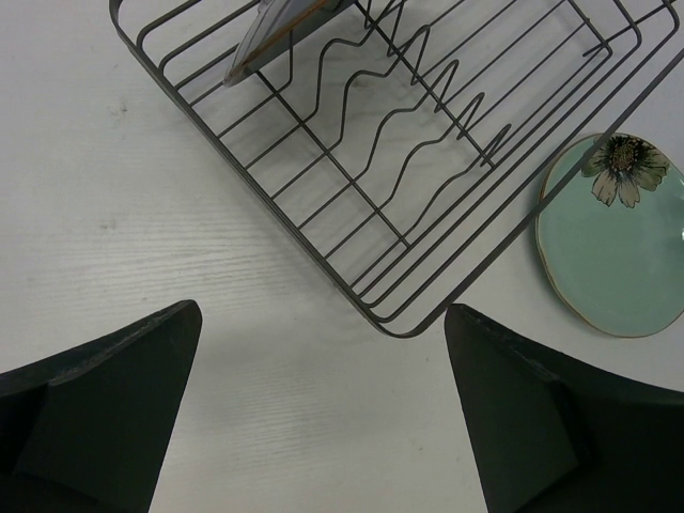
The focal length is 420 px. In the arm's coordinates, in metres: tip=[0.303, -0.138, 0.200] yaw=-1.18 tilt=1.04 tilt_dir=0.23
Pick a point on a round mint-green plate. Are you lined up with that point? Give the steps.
Round mint-green plate: at (611, 230)
Where the gripper would land if it went straight down: (267, 316)
Offset right in the picture ≈ 0.332 m
Offset up in the picture ≈ 0.086 m
Picture right, in the arm's axes = (cos(yaw), sin(yaw)) = (cos(-1.18), sin(-1.18)) = (0.381, -0.925)
Picture up, in the arm's axes = (-sin(yaw), cos(yaw)) = (0.925, 0.381)
Move = offset right × picture right + offset up × picture up = 0.332 × (0.381, -0.925) + 0.086 × (0.925, 0.381) = (0.206, -0.274) m
New position = tip + move = (0.303, -0.138) + (0.206, -0.274) = (0.509, -0.412) m
Length of the move = √(0.206² + (-0.274)²) = 0.343 m
Lined up (within 0.02 m)? 0.343 ≥ 0.02, so no
